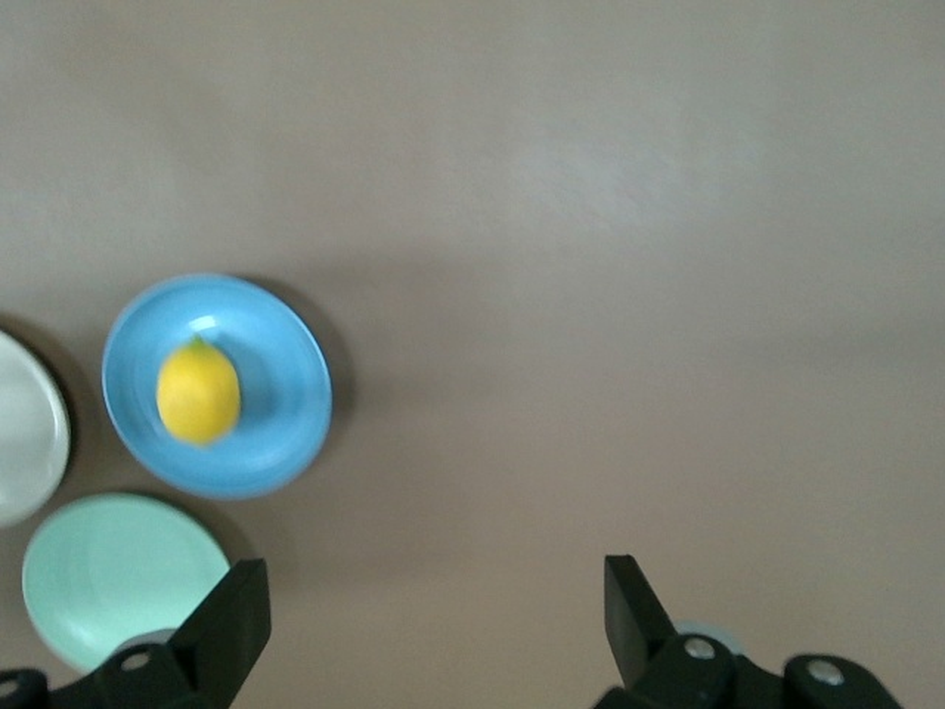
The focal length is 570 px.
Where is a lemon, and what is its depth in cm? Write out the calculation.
Location: (198, 384)
Opposite edges: (172, 354), (224, 434)
Span in the image = √((224 - 172)² + (434 - 354)²) = 95 px
Real span ≈ 7.7 cm
Distance = focal length × real span / span in the image = 570 × 7.7 / 95 = 46.2 cm
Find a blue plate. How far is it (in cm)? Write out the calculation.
Location: (281, 432)
Opposite edges: (104, 386), (330, 386)
Span in the image = 330 - 104 = 226 px
Real span ≈ 19.7 cm
Distance = focal length × real span / span in the image = 570 × 19.7 / 226 = 49.7 cm
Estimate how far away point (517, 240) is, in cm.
49.3
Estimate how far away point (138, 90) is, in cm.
46.5
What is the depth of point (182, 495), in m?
0.542
